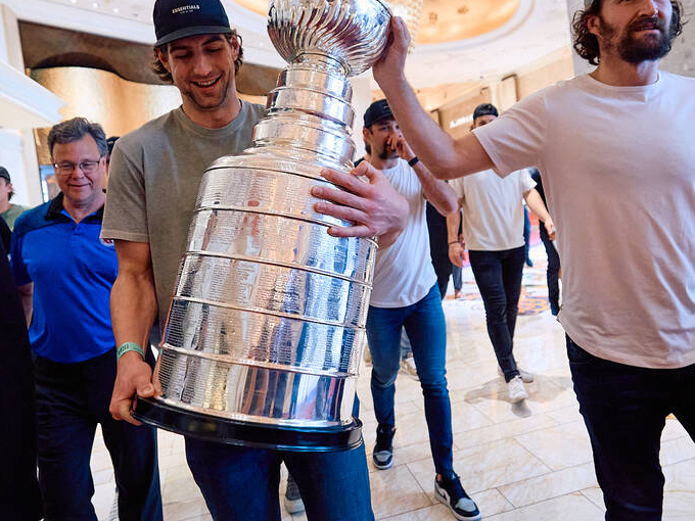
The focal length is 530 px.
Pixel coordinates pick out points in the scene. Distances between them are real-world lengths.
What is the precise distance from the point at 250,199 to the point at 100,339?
61.2 inches

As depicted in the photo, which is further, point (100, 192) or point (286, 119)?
point (100, 192)

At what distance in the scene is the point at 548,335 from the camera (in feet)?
17.4

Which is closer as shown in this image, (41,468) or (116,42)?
(41,468)

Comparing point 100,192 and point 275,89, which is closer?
point 275,89

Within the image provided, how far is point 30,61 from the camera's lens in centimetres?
1075

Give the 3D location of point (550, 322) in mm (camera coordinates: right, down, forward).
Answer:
(2208, 642, 5767)

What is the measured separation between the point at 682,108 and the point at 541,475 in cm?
217

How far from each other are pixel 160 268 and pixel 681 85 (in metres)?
1.59

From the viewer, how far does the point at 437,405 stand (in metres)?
2.72

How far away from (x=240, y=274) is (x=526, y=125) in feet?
3.42

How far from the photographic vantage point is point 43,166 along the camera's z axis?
450 inches

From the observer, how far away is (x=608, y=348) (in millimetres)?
1511

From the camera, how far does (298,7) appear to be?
0.99 m

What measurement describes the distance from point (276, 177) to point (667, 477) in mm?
2815

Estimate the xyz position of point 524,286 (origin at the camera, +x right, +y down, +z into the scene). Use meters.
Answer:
(2.60, 0.34, 7.71)

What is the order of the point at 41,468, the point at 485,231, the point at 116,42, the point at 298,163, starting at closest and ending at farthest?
the point at 298,163, the point at 41,468, the point at 485,231, the point at 116,42

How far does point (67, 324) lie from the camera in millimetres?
2209

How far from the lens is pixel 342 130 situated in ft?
3.55

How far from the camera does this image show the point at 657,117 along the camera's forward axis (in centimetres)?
144

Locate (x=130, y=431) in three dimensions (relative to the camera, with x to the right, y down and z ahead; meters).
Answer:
(-0.84, 0.65, 2.16)

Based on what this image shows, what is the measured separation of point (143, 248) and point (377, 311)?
1483 millimetres

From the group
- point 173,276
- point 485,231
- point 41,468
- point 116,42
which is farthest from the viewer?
point 116,42
